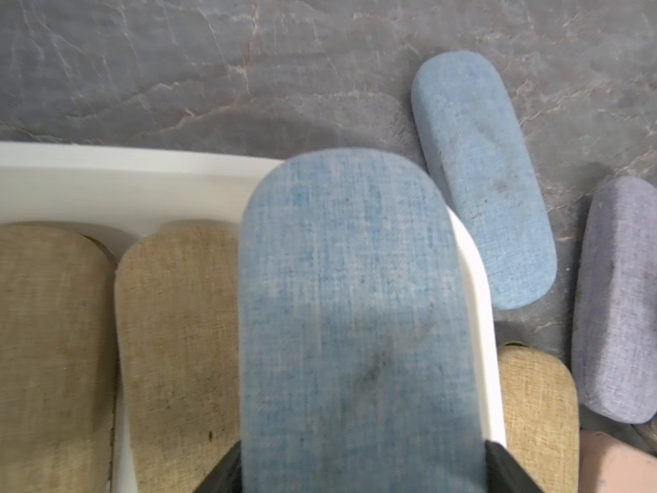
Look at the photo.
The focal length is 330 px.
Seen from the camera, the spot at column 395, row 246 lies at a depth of 0.079 metres.
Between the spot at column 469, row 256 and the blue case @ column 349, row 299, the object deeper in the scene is the spot at column 469, row 256.
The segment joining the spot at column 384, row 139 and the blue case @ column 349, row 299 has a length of 0.173 metres.
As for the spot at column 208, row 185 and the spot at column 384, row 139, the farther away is the spot at column 384, row 139.
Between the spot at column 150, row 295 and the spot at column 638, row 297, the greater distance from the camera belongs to the spot at column 638, row 297.
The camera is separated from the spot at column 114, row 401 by 0.158 metres.
